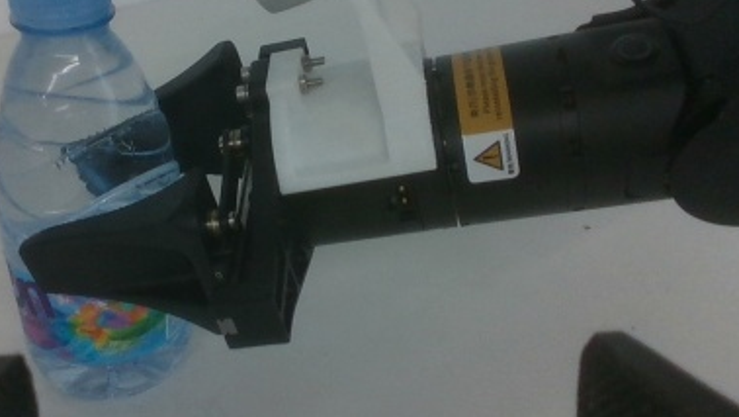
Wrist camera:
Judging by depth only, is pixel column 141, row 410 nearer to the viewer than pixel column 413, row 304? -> Yes
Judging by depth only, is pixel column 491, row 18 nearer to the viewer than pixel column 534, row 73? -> No
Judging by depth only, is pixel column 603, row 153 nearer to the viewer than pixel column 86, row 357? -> Yes
